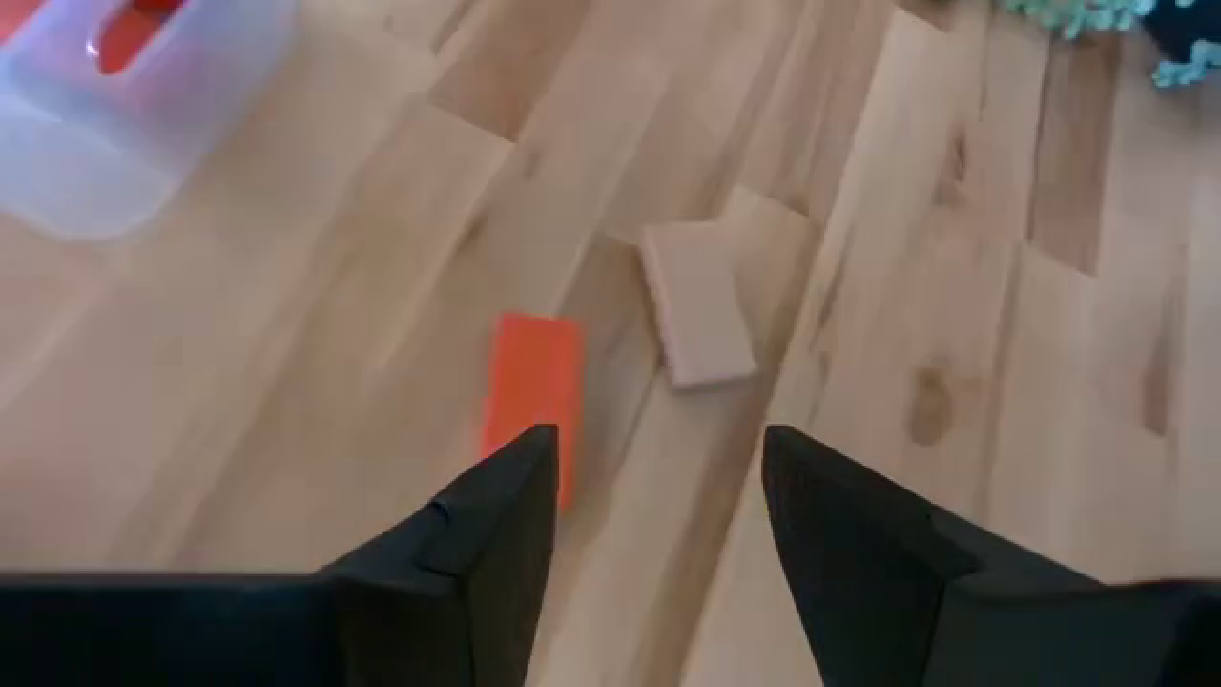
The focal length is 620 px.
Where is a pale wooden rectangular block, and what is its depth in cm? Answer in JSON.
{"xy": [695, 304], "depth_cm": 22.5}
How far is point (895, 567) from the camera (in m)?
0.068
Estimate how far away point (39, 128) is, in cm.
20.2
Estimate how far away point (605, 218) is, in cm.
23.9
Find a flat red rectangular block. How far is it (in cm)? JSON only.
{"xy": [531, 388], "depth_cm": 20.0}
